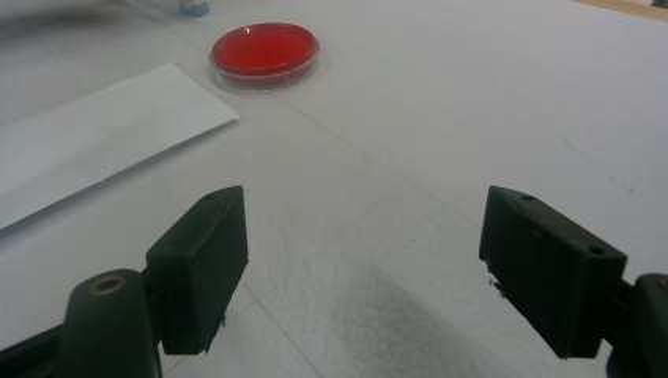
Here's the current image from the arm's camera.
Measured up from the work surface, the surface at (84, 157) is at 0.0 cm.
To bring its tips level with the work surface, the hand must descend 3.9 cm.
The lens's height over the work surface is 12.7 cm.
